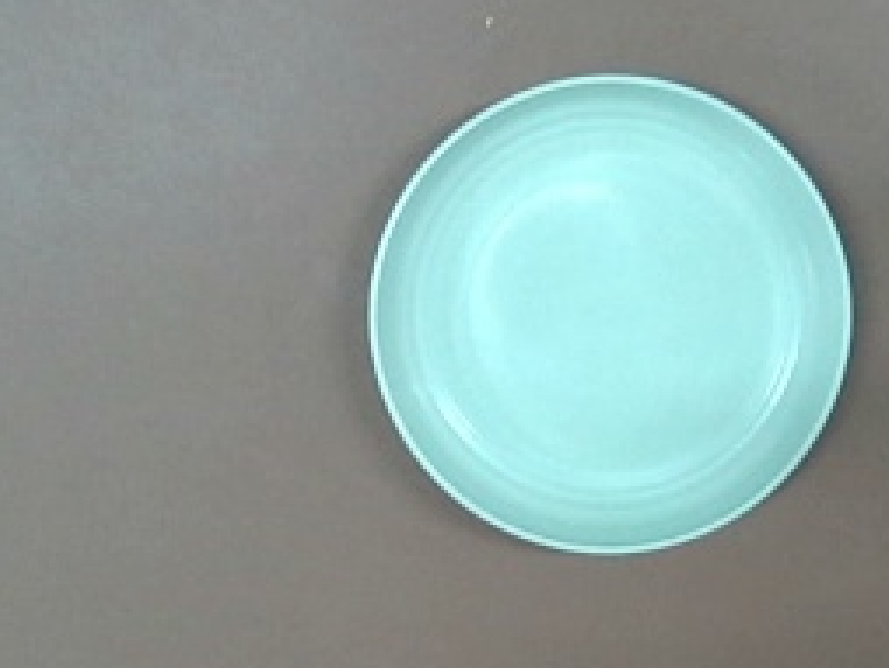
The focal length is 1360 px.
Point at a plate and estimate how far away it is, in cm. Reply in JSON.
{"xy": [610, 271], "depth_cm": 54.0}
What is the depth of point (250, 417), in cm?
55.4
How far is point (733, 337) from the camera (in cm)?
54.1
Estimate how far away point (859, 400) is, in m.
0.546
